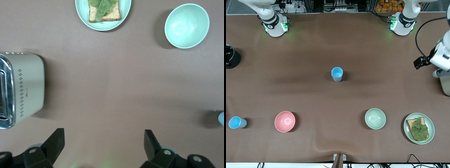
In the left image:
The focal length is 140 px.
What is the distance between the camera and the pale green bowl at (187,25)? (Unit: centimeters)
about 47 centimeters
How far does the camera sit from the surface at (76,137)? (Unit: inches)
about 25 inches
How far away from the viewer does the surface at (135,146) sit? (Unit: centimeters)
about 61 centimeters
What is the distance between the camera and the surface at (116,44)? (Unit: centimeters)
about 52 centimeters
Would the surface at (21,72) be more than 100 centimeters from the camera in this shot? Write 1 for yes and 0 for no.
0
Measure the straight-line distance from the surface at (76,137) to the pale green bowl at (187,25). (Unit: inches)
about 25 inches
